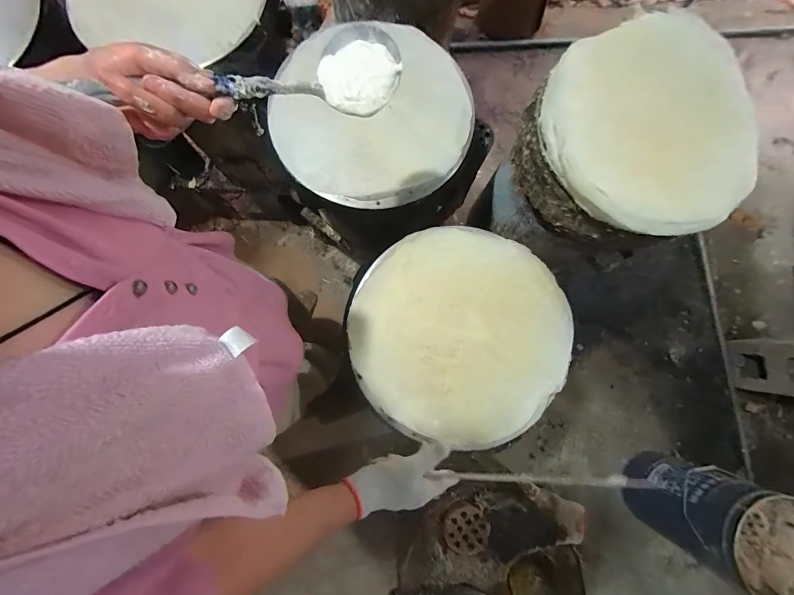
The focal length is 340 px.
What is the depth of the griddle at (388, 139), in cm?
65.2
